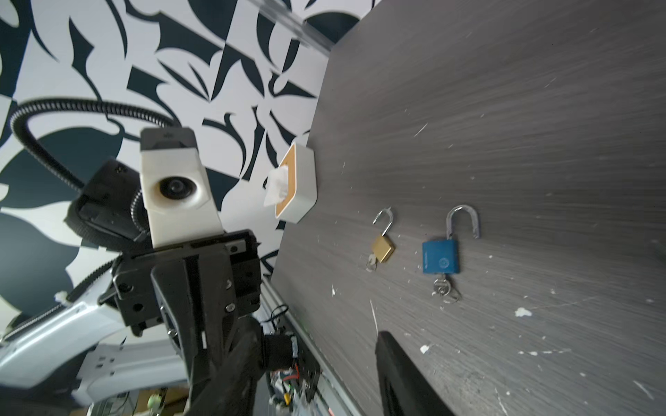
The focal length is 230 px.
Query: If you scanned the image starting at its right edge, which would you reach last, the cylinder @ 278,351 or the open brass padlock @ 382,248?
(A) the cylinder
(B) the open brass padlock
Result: A
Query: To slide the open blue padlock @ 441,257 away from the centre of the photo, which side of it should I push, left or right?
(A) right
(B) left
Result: B
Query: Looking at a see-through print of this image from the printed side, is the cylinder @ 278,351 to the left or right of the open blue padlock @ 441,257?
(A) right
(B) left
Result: B
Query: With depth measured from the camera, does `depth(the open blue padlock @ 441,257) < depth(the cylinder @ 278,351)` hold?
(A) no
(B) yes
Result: B
